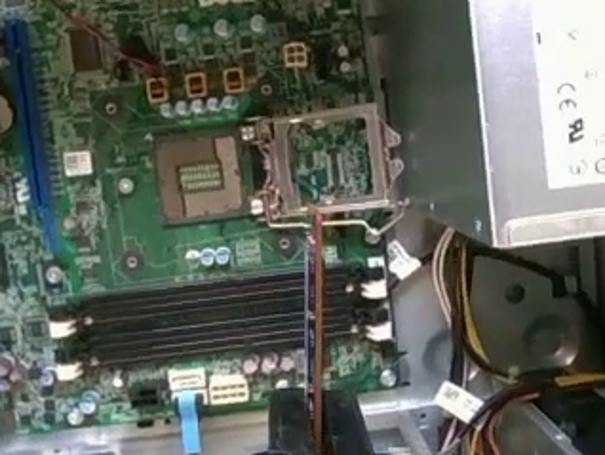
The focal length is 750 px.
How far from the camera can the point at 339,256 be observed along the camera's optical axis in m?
0.372

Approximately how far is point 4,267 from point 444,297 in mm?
219

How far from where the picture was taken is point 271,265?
0.372 m

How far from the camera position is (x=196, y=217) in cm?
36.3

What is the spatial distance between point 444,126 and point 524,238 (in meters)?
0.058

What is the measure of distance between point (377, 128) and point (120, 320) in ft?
0.506

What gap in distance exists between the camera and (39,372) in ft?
1.214

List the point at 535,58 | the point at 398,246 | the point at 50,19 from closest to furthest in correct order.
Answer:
the point at 535,58
the point at 50,19
the point at 398,246

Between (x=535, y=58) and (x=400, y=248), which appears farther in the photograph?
(x=400, y=248)

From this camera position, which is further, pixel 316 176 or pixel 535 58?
pixel 316 176

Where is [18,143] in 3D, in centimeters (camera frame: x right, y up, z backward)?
(-13.8, 4.1, -35.6)

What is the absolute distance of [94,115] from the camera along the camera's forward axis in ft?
1.172

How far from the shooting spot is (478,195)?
0.782 ft

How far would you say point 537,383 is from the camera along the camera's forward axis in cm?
34.1

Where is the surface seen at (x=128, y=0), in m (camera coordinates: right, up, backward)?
(-0.083, 0.108, -0.352)

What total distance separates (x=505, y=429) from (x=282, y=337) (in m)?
0.118

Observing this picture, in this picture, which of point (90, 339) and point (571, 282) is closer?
point (90, 339)

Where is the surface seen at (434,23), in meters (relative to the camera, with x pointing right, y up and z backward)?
(0.046, 0.071, -0.264)

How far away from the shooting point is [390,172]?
13.47 inches

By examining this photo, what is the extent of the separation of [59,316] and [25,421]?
0.212 ft

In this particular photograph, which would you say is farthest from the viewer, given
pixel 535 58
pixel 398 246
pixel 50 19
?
pixel 398 246

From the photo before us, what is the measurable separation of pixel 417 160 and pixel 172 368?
6.29 inches

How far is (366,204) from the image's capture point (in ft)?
1.131
